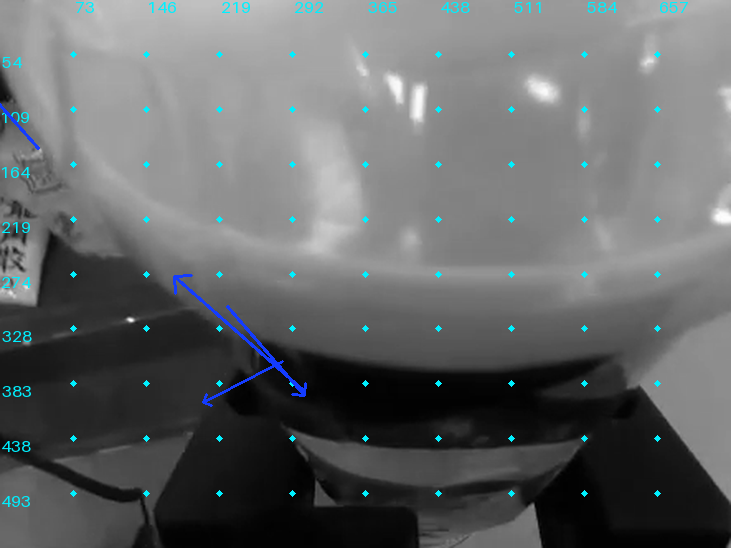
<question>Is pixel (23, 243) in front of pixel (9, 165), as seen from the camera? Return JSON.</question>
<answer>{"result": false}</answer>
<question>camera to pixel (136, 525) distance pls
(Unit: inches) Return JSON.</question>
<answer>{"result_in": 37.8}</answer>
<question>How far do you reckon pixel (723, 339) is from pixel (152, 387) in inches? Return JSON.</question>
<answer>{"result_in": 47.1}</answer>
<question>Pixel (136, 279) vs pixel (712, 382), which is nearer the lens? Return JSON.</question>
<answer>{"result": "pixel (136, 279)"}</answer>
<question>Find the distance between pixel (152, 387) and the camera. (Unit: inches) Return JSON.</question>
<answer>{"result_in": 39.7}</answer>
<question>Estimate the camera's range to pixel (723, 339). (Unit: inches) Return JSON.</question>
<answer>{"result_in": 46.9}</answer>
